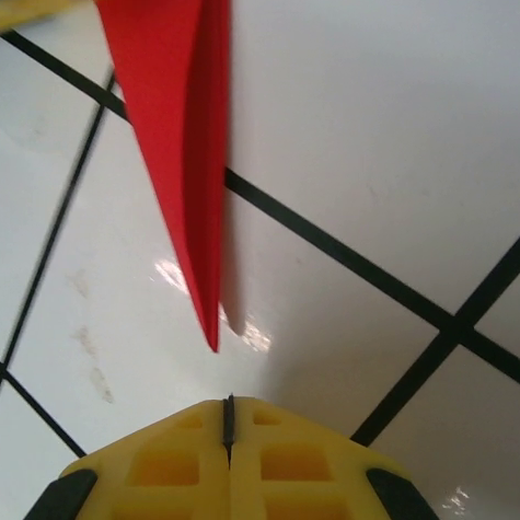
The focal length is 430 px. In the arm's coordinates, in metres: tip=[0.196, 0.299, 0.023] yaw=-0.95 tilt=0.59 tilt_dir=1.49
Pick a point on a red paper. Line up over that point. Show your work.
Red paper: pixel (168, 41)
Going straight down, the gripper lands at: (256, 398)
Offset right in the picture ≈ -0.015 m
Offset up in the picture ≈ 0.084 m
Picture right, in the arm's axes = (cos(yaw), sin(yaw)) = (cos(-0.95), sin(-0.95)) = (0.582, -0.813)
Picture up, in the arm's axes = (-sin(yaw), cos(yaw)) = (0.813, 0.582)
Move = offset right × picture right + offset up × picture up = -0.015 × (0.582, -0.813) + 0.084 × (0.813, 0.582) = (0.060, 0.061) m
New position = tip + move = (0.196, 0.299) + (0.060, 0.061) = (0.256, 0.360) m
Length of the move = √(0.060² + 0.061²) = 0.086 m
Lined up before moving (within 0.02 m)? 0.086 ≥ 0.02, so no
